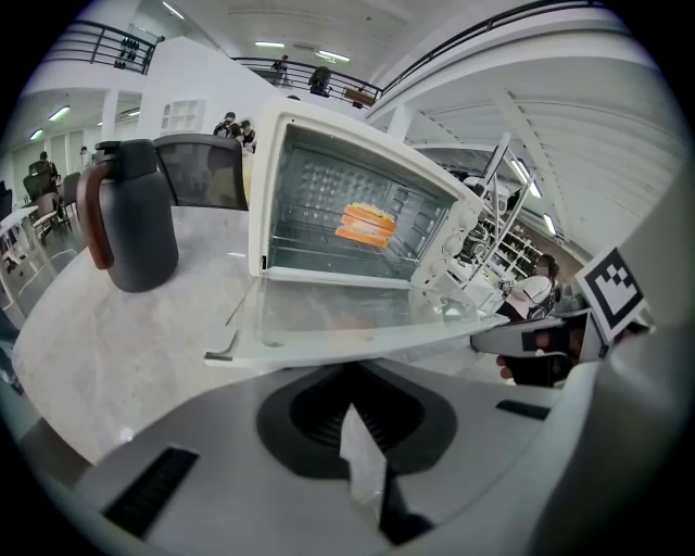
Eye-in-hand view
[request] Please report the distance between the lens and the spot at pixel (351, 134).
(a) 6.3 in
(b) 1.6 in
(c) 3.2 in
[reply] (a)
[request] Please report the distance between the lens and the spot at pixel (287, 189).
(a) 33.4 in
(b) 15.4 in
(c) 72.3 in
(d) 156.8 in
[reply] (b)
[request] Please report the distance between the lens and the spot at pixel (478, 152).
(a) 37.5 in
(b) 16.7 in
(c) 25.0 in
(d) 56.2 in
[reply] (a)
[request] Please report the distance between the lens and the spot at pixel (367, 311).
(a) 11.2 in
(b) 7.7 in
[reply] (a)
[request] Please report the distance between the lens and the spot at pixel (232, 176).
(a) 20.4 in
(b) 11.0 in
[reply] (a)
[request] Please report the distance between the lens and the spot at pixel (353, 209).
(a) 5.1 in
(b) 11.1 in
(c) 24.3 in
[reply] (b)
